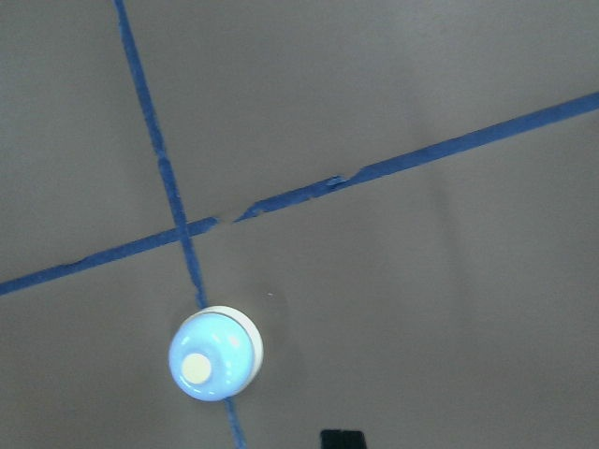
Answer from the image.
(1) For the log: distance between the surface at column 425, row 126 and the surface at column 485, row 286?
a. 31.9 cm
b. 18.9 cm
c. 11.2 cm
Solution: c
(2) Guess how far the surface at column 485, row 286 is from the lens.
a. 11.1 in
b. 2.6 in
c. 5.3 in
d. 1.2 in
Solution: a
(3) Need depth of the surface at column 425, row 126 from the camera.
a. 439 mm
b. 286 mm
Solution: b
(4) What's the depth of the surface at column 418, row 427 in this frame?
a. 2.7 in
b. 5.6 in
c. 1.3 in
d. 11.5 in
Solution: d
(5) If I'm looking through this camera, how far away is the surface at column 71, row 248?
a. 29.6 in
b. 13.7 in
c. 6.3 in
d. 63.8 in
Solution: b
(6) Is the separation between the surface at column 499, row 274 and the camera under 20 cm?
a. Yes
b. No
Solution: b
